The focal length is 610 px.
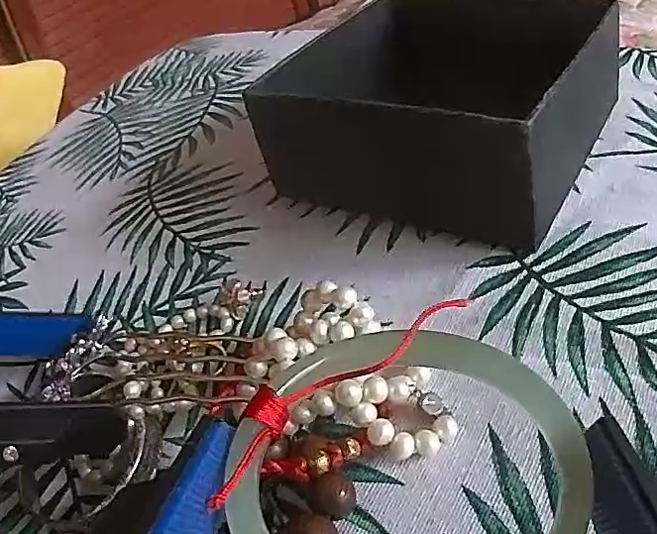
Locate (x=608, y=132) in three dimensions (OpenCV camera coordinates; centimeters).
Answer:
(13.1, -6.5, 26.1)

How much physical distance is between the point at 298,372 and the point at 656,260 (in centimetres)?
14.4

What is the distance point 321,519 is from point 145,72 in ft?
1.451

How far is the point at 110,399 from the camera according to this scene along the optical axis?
195 millimetres

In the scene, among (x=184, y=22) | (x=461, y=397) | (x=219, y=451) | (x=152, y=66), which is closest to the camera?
(x=219, y=451)

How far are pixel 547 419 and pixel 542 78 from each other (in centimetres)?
21.9

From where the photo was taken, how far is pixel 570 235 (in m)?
0.219

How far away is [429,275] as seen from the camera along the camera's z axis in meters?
0.223

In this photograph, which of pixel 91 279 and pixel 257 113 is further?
pixel 91 279

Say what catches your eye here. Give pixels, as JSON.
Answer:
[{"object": "pale green jade bangle", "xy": [411, 486]}, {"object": "open black box", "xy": [442, 100]}]

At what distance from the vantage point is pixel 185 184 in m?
0.324

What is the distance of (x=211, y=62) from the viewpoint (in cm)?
46.6

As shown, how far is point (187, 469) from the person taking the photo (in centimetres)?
10.0

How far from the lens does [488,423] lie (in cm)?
17.1

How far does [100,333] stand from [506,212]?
0.172m

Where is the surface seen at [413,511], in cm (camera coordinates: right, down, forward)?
(2.2, 6.7, 15.7)

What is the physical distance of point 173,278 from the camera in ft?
0.867

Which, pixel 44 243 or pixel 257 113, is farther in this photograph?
pixel 44 243
